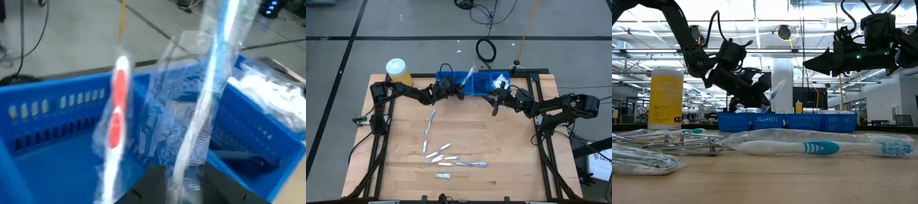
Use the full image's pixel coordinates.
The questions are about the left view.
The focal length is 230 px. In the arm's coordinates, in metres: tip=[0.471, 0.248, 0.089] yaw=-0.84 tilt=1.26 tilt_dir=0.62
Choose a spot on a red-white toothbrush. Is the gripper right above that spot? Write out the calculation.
Red-white toothbrush: pixel (118, 127)
Spot straight below the gripper: (183, 170)
Error right in the picture ≈ -0.033 m
Error up in the picture ≈ 0.059 m
Picture right, in the arm's axes = (cos(yaw), sin(yaw)) = (cos(-0.84), sin(-0.84)) = (0.667, -0.745)
Picture up, in the arm's axes = (-sin(yaw), cos(yaw)) = (0.745, 0.667)
Move = error right * picture right + error up * picture up = -0.033 * (0.667, -0.745) + 0.059 * (0.745, 0.667) = (0.022, 0.064) m
Target = tip + move = (0.471, 0.248) + (0.022, 0.064) = (0.493, 0.312) m
Distance to move = sqrt(0.022^2 + 0.064^2) = 0.068 m
Lined up (within 0.02 m)? 0.068 >= 0.02, so no
